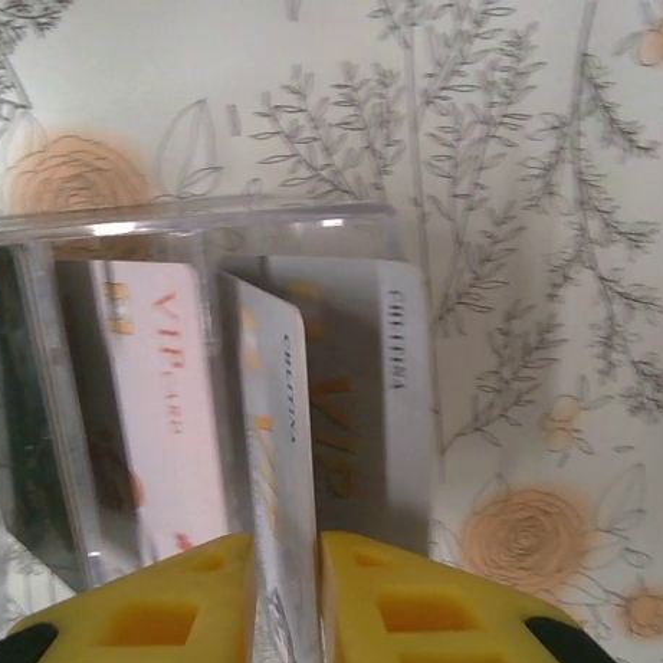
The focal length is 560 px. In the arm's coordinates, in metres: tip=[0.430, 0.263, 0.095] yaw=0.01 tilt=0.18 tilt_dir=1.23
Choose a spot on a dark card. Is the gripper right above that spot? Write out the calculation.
Dark card: pixel (20, 417)
Going straight down, the gripper lands at: (285, 535)
Gap right in the picture ≈ -0.059 m
Gap up in the picture ≈ 0.010 m
Picture right, in the arm's axes = (cos(yaw), sin(yaw)) = (cos(0.01), sin(0.01)) = (1.000, 0.010)
Picture up, in the arm's axes = (-sin(yaw), cos(yaw)) = (-0.010, 1.000)
Move = gap right × picture right + gap up × picture up = -0.059 × (1.000, 0.010) + 0.010 × (-0.010, 1.000) = (-0.059, 0.009) m
New position = tip + move = (0.430, 0.263) + (-0.059, 0.009) = (0.371, 0.272) m
Length of the move = √((-0.059)² + 0.009²) = 0.060 m
Lined up (within 0.02 m)? 0.060 ≥ 0.02, so no
